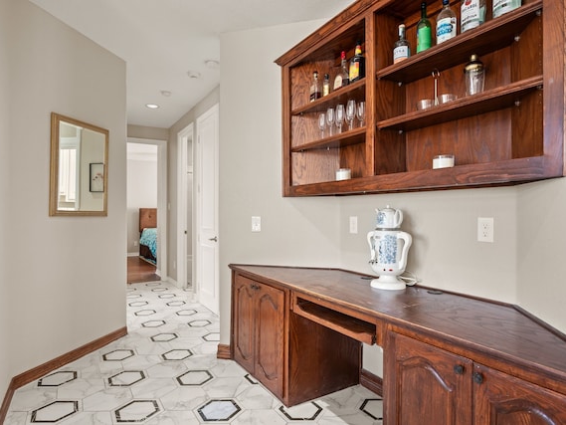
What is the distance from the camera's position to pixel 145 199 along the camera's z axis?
908cm

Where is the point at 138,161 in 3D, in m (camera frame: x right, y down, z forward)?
(-3.67, -1.29, 9.01)

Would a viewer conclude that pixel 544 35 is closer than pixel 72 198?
Yes

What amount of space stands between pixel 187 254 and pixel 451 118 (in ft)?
13.9

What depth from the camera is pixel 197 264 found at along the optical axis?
449 centimetres

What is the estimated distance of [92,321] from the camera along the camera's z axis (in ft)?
9.60

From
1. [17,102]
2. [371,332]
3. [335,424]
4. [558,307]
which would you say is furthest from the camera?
[17,102]

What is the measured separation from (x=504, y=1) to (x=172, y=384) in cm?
270

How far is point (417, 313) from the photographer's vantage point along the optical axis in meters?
1.44

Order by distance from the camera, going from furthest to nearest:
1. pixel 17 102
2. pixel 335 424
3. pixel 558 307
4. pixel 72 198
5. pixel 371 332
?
pixel 72 198
pixel 17 102
pixel 335 424
pixel 371 332
pixel 558 307

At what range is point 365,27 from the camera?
6.16ft

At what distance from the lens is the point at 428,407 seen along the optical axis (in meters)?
1.26

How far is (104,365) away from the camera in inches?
104

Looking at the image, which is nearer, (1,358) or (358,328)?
(358,328)

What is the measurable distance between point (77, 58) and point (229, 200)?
5.30 ft

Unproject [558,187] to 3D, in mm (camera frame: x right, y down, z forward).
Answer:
(909, -82, 1168)

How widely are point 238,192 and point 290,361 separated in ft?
4.32

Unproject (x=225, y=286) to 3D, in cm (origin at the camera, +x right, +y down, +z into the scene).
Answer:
(-46, 58, 280)

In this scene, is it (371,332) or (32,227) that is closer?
(371,332)

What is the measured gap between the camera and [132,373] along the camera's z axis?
251 cm

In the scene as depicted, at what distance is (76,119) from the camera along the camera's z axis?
276 centimetres

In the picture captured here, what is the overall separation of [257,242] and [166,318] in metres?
1.75

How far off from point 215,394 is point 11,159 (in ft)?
6.37
